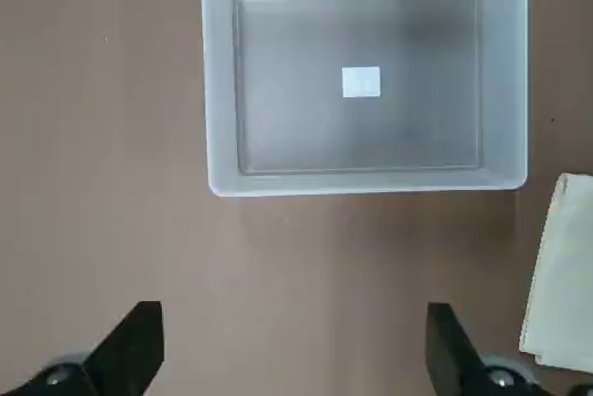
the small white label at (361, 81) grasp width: 4.5 cm
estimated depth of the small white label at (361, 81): 54.9 cm
